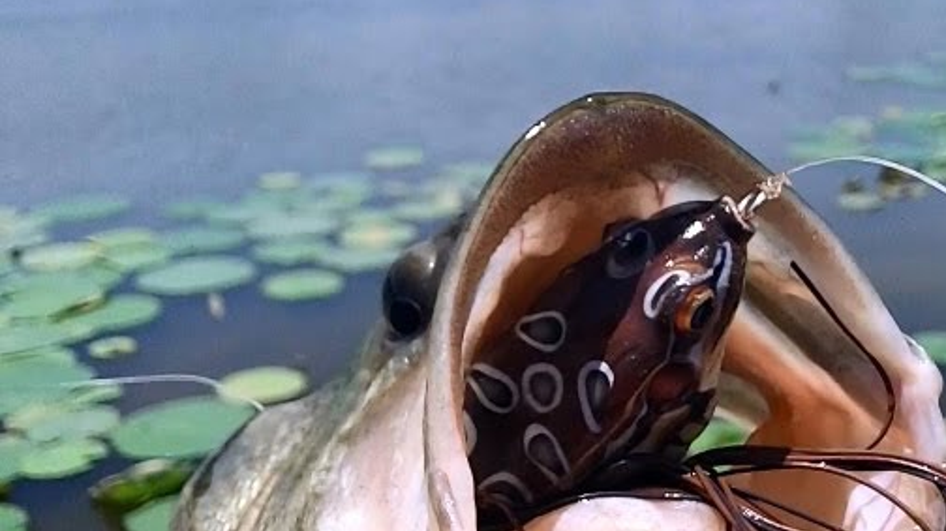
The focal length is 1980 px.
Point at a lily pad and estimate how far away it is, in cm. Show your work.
Position in the image: (181, 428)
Endpoints: (113, 441), (254, 411)
Size in pixels = √((254 - 113)² + (441 - 411)²) = 144 px
Actual size ≈ 19.0 cm
Distance from the camera = focal length × actual size / size in pixels = 1980 × 19.0 / 144 = 261.2 cm
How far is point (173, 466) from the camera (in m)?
2.517
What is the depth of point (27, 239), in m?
3.437
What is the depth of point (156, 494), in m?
2.467
